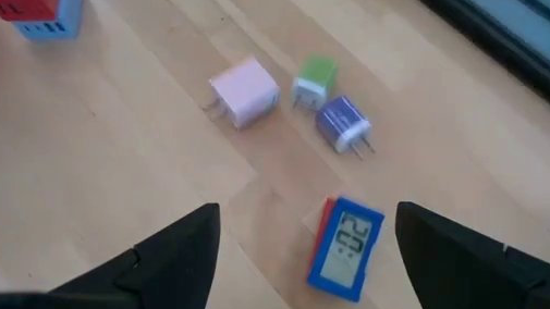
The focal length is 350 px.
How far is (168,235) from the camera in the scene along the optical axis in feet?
0.268

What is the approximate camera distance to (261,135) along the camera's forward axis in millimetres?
298

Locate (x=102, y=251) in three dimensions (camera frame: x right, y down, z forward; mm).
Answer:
(-127, 72, 261)

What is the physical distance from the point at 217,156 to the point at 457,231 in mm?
228

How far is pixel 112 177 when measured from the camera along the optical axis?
11.12 inches

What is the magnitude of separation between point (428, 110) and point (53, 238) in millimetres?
321

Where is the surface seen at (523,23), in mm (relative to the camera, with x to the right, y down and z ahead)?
(247, -130, 346)

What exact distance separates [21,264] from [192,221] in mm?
242

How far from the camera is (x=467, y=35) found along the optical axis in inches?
13.29

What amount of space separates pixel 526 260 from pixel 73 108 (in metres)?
0.330

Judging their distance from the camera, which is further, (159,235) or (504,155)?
(504,155)

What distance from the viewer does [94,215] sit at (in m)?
0.271

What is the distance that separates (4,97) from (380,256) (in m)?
0.340

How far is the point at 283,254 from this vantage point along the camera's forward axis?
26.3 centimetres

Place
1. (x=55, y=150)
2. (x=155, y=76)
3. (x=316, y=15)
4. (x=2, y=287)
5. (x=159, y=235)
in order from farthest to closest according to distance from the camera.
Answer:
(x=316, y=15), (x=155, y=76), (x=55, y=150), (x=2, y=287), (x=159, y=235)

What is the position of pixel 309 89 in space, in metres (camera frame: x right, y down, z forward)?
(0.028, -0.052, 0.282)

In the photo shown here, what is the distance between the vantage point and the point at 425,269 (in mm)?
89

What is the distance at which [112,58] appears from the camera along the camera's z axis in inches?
12.73

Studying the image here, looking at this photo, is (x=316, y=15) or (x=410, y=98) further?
(x=316, y=15)

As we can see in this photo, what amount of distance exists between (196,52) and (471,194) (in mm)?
267

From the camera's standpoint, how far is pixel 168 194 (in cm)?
27.8

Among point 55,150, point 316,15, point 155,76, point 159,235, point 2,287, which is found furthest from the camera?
point 316,15

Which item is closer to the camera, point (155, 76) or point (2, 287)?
point (2, 287)
